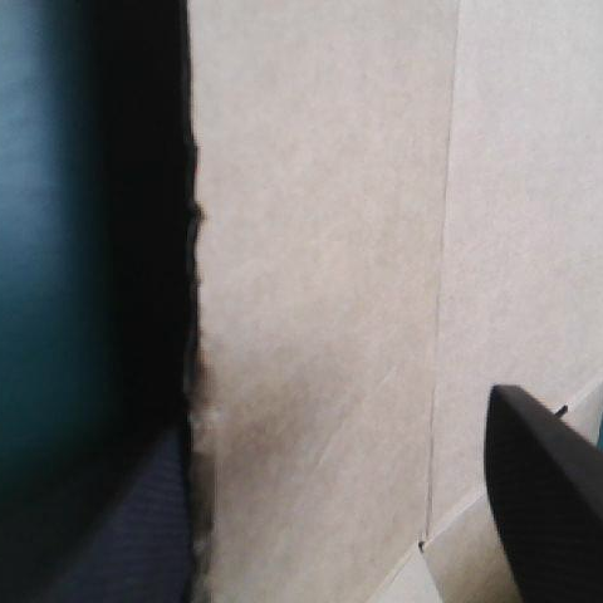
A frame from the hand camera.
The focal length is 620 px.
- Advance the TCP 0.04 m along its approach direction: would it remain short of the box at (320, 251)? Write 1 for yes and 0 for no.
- 0
